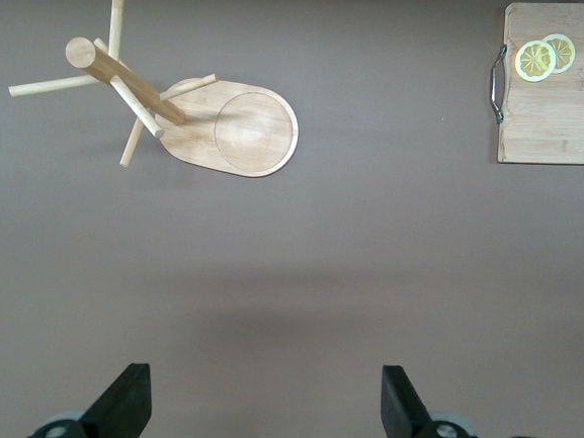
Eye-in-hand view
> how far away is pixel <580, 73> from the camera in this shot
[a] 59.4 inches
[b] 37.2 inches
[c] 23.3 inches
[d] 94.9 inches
[c]
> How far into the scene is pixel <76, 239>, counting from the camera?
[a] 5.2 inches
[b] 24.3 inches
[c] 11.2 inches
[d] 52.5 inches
[b]
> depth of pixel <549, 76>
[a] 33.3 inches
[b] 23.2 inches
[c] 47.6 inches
[b]
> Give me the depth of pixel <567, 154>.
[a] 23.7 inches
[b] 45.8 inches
[a]
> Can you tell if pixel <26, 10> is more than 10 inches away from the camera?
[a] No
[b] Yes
[b]
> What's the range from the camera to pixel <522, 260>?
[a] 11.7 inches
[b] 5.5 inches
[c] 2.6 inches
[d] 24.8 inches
[d]
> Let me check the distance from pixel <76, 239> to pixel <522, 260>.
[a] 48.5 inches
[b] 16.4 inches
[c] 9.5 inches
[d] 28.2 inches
[d]
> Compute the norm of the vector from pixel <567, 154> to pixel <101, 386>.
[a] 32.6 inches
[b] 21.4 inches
[a]
